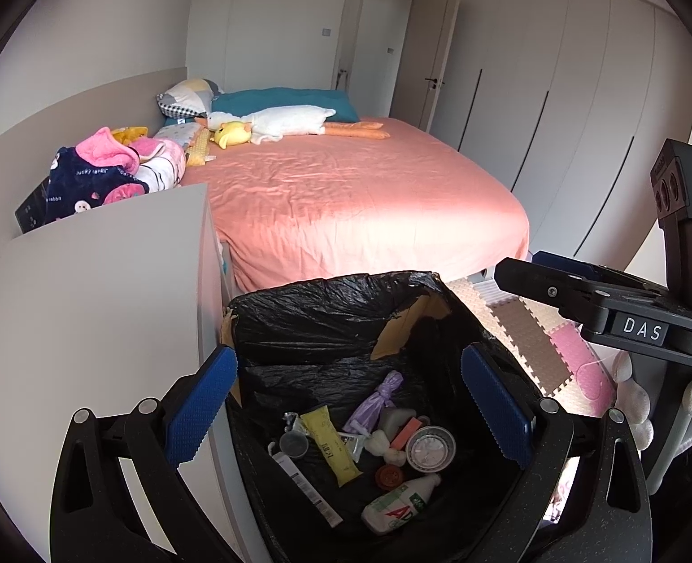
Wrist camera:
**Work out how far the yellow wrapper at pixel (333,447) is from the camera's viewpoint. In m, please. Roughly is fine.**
approximately 0.37 m

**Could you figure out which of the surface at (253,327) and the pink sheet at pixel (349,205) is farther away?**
the pink sheet at pixel (349,205)

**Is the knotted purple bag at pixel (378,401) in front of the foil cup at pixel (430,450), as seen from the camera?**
nope

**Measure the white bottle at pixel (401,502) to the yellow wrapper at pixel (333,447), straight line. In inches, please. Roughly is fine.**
approximately 6 in

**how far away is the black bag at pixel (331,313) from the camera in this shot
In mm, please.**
approximately 391 mm

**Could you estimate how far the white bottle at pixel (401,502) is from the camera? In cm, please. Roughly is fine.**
approximately 31 cm

